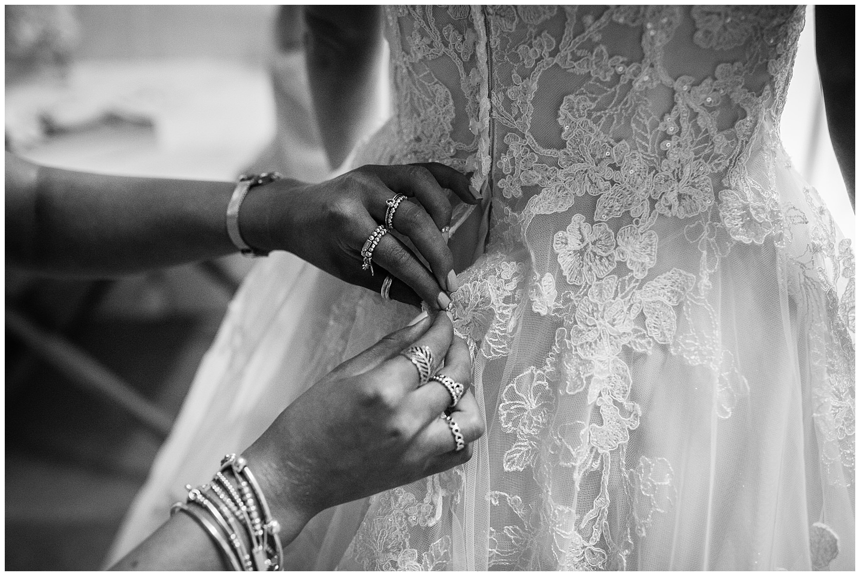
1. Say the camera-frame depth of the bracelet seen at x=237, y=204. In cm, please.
65.3 centimeters
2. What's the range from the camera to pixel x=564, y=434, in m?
0.525 meters
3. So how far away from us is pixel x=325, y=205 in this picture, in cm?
56.3 centimeters
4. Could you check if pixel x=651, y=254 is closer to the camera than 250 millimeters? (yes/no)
no
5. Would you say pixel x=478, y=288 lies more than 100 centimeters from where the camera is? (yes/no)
no
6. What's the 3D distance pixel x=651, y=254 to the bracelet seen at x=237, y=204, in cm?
31.3 centimeters
